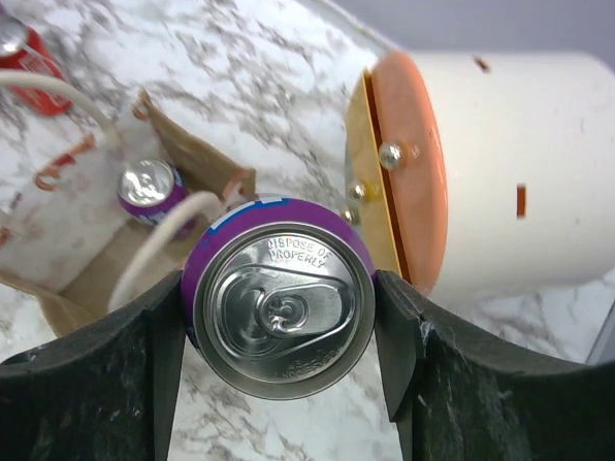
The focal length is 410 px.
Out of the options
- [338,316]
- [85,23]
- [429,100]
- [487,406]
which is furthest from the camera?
[85,23]

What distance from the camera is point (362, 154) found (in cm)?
39.3

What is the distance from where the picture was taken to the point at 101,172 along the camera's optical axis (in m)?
0.397

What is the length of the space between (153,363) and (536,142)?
289mm

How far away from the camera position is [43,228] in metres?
0.378

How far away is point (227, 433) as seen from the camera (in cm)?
43.8

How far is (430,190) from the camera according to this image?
11.09 inches

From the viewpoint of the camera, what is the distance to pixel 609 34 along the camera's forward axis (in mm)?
444

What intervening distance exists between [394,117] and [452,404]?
28.8cm

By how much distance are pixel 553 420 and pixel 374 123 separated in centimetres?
33.9

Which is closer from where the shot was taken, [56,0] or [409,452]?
[409,452]

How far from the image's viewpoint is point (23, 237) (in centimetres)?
35.4

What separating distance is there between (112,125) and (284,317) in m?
0.329

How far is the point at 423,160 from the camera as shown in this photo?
288 millimetres

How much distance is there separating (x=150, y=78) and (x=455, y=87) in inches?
17.04

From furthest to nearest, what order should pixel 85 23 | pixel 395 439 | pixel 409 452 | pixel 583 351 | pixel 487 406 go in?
pixel 85 23 > pixel 583 351 > pixel 395 439 > pixel 409 452 > pixel 487 406

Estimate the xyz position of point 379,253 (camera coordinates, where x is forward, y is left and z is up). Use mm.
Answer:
(369, -65, -20)

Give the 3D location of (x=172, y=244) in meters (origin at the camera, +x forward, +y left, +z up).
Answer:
(0.482, 0.161, -0.017)

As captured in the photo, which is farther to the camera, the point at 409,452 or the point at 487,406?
the point at 409,452

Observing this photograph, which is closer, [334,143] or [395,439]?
[395,439]

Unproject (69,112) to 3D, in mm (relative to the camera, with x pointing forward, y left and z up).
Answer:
(530, 316, 156)

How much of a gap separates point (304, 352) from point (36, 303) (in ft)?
1.505

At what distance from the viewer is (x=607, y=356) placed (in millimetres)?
510
